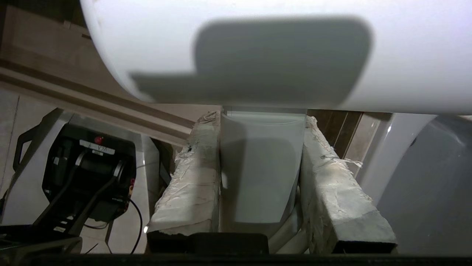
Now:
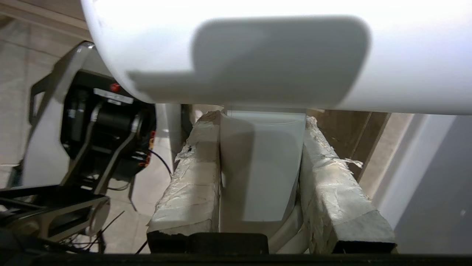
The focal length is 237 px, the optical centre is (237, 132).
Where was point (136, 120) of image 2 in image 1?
[118, 166]
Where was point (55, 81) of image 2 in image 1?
[42, 132]
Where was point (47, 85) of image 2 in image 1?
[35, 135]
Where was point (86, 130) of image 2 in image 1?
[69, 174]
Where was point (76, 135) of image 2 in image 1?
[59, 180]
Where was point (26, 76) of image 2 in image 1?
[15, 119]
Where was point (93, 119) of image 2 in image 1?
[76, 164]
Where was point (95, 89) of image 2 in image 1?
[80, 141]
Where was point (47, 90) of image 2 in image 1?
[34, 139]
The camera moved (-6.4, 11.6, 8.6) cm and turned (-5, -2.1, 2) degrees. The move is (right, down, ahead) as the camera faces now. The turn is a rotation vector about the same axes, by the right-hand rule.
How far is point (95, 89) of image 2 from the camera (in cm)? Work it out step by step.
In image 1: (80, 141)
Lens distortion: small
Corrected for the turn = (80, 141) rotated by (5, 2.1, -2) degrees = (92, 126)
Parallax in y = 126 - 89 = 37 px
Pixels from centre = 126 - 132 = -6 px
Depth = (focal length * move down - pixels from centre * move ahead) / parallax = (237 * 11.6 - (-6) * 8.6) / 37 = (2749.2 - (-51.6)) / 37 = 2800.8 / 37 = 75.7 cm
